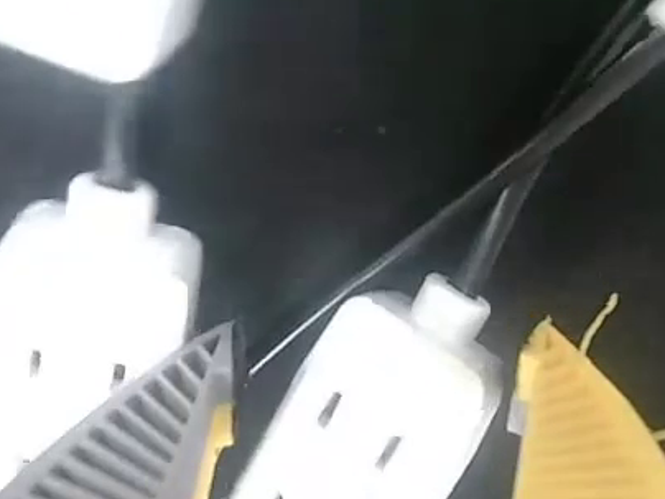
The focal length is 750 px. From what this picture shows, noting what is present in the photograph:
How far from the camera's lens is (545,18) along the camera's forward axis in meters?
0.12

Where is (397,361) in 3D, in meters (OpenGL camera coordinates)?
(0.011, -0.019, -0.127)

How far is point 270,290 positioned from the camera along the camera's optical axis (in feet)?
0.46

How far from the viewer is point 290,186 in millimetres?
128

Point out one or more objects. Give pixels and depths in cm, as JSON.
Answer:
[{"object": "white outlet socket", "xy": [356, 450], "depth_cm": 13.3}]

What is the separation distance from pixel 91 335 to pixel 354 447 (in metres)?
0.05

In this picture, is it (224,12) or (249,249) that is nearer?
(224,12)

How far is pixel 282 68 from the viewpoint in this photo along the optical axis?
0.12 metres

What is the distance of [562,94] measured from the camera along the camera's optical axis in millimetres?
122

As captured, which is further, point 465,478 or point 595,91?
point 465,478

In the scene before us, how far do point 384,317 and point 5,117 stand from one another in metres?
0.07

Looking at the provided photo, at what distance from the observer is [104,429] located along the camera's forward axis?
0.324 ft

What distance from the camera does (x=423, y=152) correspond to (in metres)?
0.13

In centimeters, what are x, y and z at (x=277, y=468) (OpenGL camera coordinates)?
(-1.0, -4.1, -14.1)

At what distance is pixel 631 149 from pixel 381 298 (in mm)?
49

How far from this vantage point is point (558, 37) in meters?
0.12

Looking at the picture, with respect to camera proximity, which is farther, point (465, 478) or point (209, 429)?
point (465, 478)
